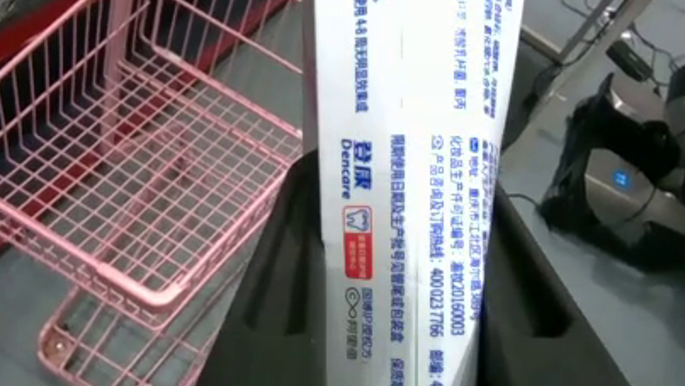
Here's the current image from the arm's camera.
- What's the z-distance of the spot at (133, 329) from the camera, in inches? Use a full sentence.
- The spot at (133, 329) is at a depth of 46.1 in.
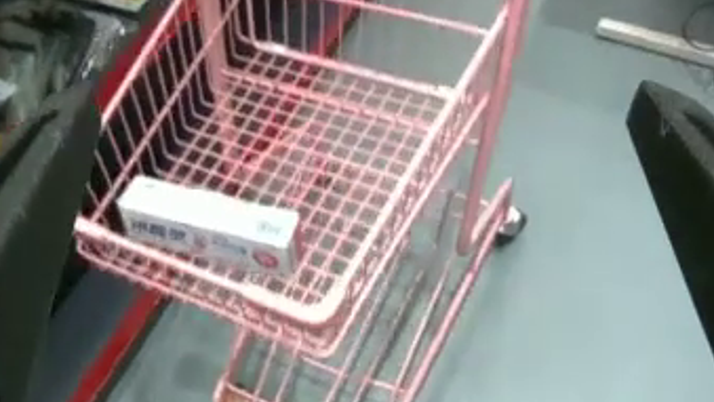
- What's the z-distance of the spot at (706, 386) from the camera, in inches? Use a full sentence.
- The spot at (706, 386) is at a depth of 49.3 in.
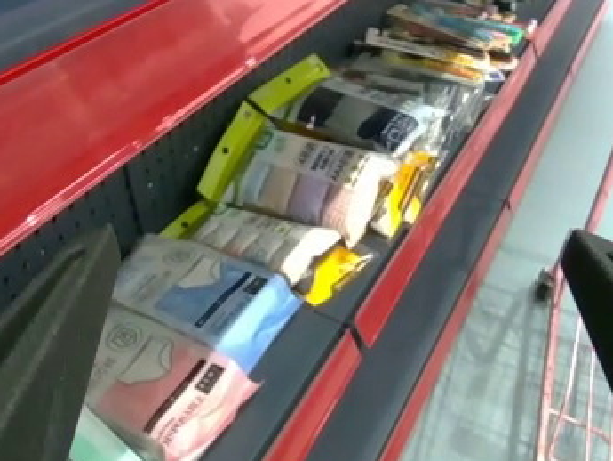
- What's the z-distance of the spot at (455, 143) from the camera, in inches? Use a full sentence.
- The spot at (455, 143) is at a depth of 35.9 in.
